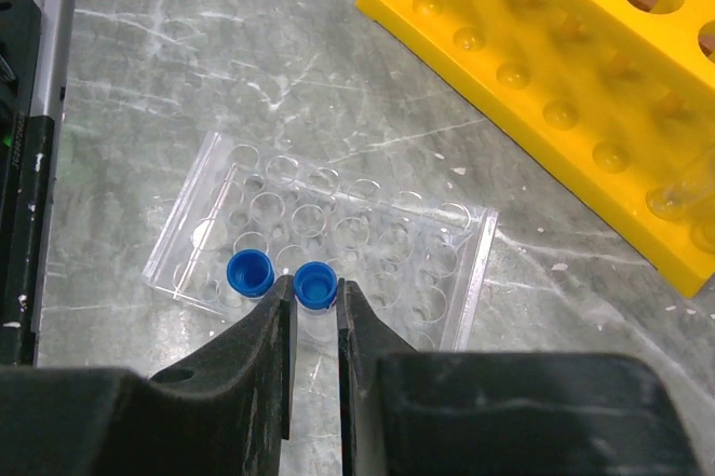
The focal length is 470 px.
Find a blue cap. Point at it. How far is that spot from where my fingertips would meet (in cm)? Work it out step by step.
Where the fingertips would meet: pixel (319, 292), depth ~ 14.9 cm
Blue cap: pixel (251, 277), depth ~ 13.5 cm
Ahead = object depth - fingertip depth = 13.5 - 14.9 = -1.4 cm
Right of the fingertips ~ -1.9 cm
Down from the fingertips ~ -0.6 cm
Distance = sqrt(ahead**2 + right**2 + down**2) = sqrt((-1.4)**2 + (-1.9)**2 + (-0.6)**2) = 2.4 cm
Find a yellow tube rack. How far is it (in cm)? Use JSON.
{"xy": [630, 57], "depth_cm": 16.5}
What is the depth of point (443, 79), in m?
0.261
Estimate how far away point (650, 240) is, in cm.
21.5
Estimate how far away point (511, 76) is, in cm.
24.4
